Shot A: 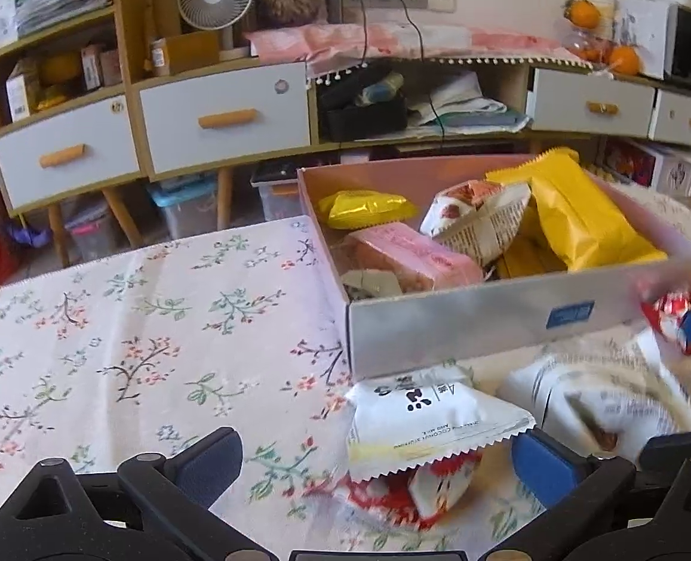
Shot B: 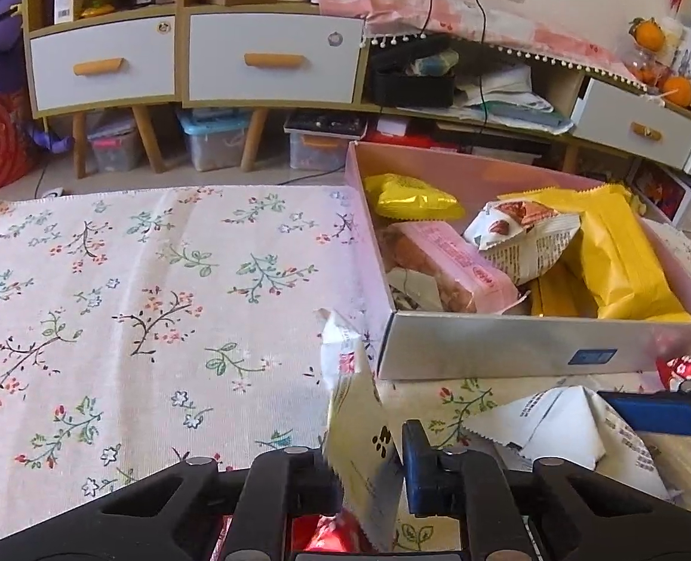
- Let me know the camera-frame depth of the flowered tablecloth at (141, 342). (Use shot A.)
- 26.2 cm.
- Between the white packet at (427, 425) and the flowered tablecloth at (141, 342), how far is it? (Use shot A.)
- Somewhere around 19.8 cm.
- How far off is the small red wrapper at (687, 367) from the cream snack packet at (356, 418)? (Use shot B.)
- They're about 22.9 cm apart.
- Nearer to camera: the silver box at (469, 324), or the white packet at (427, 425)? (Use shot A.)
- Going with the white packet.
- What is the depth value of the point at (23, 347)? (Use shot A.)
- Depth: 26.5 cm.
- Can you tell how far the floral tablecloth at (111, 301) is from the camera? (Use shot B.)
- Close to 25.0 cm.
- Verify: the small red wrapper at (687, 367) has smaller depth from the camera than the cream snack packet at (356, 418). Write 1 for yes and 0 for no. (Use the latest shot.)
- 0
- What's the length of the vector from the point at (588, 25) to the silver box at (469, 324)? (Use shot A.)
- It's about 140.6 cm.
